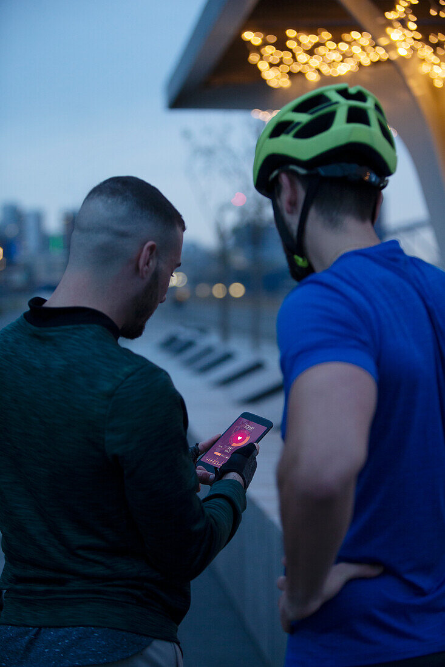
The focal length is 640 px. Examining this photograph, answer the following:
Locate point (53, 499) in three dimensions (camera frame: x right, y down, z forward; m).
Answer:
(-0.36, 0.36, 1.37)

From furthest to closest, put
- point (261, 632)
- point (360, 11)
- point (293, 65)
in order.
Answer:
point (293, 65)
point (360, 11)
point (261, 632)

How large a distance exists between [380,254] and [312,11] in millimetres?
5291

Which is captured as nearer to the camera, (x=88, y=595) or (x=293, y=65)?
(x=88, y=595)

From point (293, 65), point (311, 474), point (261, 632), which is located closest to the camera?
point (311, 474)

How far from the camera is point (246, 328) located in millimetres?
24016

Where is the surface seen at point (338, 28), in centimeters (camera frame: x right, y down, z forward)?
(110, -291, 605)

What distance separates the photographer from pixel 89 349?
135cm

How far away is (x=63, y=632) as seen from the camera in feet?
4.37

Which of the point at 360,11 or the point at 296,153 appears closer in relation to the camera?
the point at 296,153

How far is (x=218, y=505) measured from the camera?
5.12 feet

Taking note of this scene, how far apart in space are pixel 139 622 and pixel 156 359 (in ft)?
57.8

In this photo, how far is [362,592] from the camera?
3.90 feet

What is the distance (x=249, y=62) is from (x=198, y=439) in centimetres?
447

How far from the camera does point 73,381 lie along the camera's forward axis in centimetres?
132

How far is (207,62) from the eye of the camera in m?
6.98

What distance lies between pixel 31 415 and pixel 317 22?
5669mm

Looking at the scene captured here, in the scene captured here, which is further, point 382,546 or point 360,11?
point 360,11

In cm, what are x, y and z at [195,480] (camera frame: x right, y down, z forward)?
(-6, 32, 140)

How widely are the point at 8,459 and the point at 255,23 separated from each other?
5.69 metres

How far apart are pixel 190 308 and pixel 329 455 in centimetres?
3332

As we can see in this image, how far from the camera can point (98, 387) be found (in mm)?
1290

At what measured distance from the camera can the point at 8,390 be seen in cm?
141
